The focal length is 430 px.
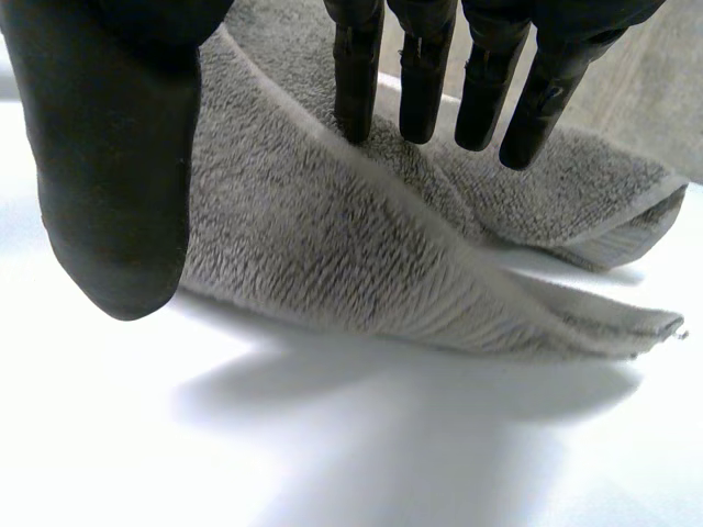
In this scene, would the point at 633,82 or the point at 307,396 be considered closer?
the point at 307,396

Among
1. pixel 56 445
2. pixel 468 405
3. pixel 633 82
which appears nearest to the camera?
pixel 56 445

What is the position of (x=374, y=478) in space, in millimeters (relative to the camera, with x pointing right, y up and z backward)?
(8, -63, -124)

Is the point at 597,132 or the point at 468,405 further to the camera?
the point at 597,132

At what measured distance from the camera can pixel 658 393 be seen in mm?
165

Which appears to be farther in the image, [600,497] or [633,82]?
[633,82]

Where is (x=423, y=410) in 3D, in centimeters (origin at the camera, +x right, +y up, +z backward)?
(2.5, -5.0, -14.4)

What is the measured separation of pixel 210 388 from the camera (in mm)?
138

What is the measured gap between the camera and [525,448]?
0.454 ft

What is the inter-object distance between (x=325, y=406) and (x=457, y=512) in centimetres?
4.8

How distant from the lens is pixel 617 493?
13.0cm

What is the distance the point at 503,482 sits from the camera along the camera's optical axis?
128mm

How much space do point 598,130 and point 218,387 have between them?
0.636m

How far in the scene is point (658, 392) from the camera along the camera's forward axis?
165 millimetres

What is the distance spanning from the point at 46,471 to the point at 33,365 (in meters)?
0.038

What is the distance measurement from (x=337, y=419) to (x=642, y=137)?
0.609 m

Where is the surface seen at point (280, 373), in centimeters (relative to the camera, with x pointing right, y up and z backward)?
(-2.2, -3.8, -14.5)

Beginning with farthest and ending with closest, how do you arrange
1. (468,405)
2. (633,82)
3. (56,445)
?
(633,82), (468,405), (56,445)

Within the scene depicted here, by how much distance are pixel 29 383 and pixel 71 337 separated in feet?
0.061

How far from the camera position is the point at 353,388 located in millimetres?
145

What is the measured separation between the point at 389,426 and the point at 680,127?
596 millimetres

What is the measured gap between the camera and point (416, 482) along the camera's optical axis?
4.90 inches

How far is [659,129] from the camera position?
0.541 m
